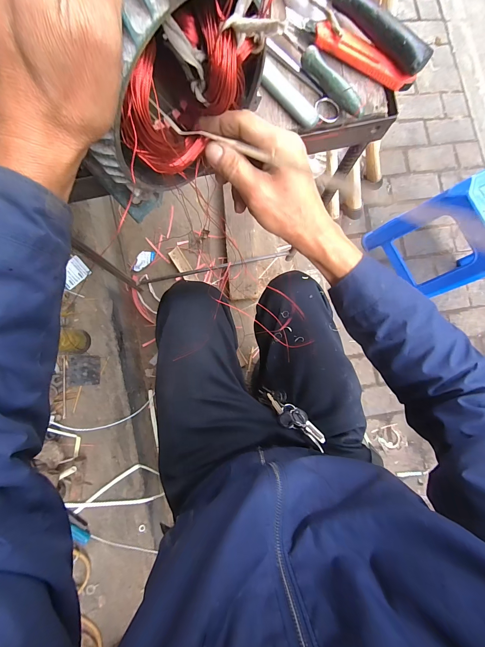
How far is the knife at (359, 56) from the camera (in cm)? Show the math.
Opposite edges: (315, 28), (412, 84)
Real size parallel to the image plane ≈ 14.0 cm
Apparent size = √((412 − 315)² + (84 − 28)²) = 112 px
Focal length ≈ 280 px
Depth = focal length × real size / apparent size = 280 × 14.0 / 112 = 35.0 cm
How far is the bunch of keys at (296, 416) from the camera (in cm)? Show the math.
Opposite edges: (258, 390), (323, 447)
Real size parallel to the image plane ≈ 16.5 cm
Apparent size = √((323 − 258)² + (447 − 390)²) = 86 px
Depth = focal length × real size / apparent size = 280 × 16.5 / 86 = 53.7 cm
